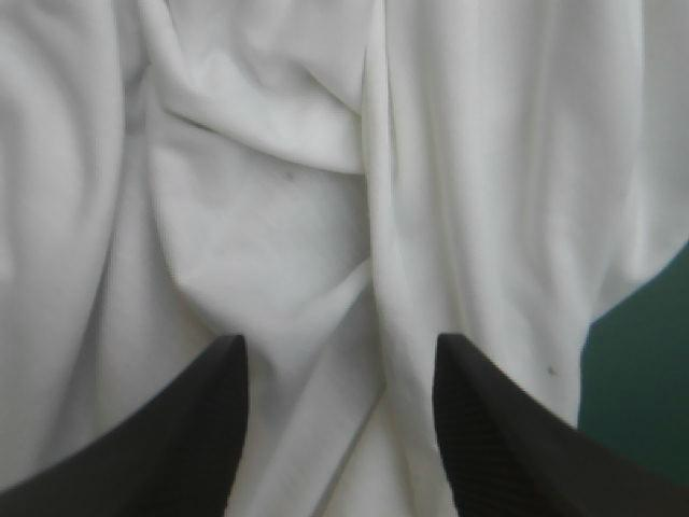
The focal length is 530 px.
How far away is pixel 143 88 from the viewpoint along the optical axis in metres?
0.164

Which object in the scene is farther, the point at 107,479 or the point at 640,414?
the point at 640,414

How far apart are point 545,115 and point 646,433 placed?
0.108 m

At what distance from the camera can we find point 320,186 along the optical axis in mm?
166

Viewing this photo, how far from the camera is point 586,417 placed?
0.175 meters

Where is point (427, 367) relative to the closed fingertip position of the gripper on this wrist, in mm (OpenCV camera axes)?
(25, 9, 40)

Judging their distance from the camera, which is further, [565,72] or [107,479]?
[565,72]

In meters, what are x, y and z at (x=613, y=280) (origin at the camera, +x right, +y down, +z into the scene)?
(0.087, 0.015, 0.171)

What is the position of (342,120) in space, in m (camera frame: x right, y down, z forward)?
(0.001, -0.035, 0.165)

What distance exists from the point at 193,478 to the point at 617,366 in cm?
14.6

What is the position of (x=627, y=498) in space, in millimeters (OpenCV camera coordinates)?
(33, 31, 62)

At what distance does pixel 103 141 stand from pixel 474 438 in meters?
0.126

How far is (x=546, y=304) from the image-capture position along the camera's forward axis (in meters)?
0.163

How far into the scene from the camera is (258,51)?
161 mm

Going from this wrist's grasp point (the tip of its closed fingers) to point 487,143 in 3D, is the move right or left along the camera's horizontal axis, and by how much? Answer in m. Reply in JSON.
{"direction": "right", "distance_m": 0.044}

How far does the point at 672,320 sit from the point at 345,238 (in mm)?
110

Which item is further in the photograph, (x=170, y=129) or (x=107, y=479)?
(x=170, y=129)

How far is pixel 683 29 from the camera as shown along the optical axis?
0.548 ft

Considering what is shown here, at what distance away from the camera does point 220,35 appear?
0.162m

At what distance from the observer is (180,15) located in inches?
6.33

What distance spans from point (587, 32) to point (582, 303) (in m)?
0.085

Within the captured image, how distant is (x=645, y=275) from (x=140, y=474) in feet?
0.525

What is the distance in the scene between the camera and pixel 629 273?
17.0cm

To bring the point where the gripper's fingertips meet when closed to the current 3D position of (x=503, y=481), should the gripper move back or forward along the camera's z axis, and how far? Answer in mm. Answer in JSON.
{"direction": "back", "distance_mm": 43}

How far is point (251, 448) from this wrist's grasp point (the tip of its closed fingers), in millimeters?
59
